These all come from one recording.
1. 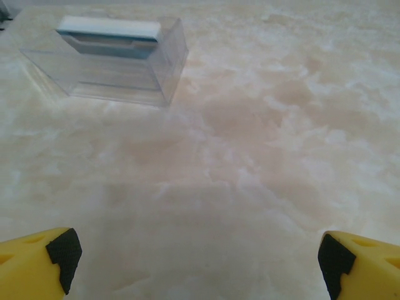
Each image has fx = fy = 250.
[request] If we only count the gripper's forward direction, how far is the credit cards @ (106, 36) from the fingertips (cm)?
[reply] 14.5 cm
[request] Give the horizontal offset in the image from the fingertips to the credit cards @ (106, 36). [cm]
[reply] 7.3 cm left
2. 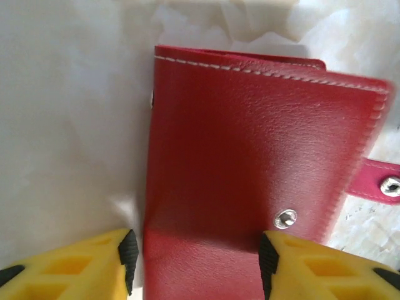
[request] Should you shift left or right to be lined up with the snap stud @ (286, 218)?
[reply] Right
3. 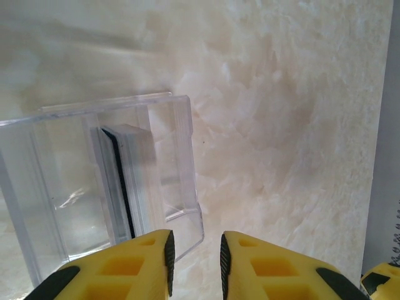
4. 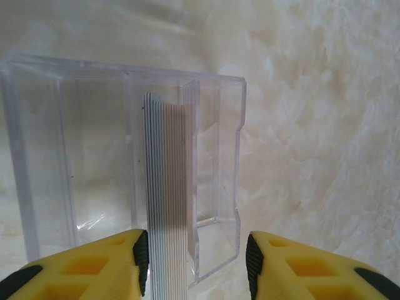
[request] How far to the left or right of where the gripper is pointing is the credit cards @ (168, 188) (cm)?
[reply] 1.1 cm left
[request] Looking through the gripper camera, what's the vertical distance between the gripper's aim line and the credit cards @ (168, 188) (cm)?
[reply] 1.9 cm up
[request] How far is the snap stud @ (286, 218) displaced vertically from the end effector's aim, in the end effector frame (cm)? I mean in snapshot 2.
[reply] 0.9 cm up
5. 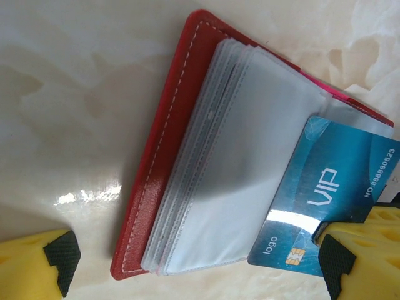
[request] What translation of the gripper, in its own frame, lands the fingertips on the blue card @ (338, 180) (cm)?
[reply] 7.0 cm right / 0.6 cm up / 3.4 cm forward
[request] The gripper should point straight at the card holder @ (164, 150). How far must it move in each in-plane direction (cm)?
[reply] 1.3 cm left / 3.2 cm up
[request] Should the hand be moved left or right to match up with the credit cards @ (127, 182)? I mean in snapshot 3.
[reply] Left
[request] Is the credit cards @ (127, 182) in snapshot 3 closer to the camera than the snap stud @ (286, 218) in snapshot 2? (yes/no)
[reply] No
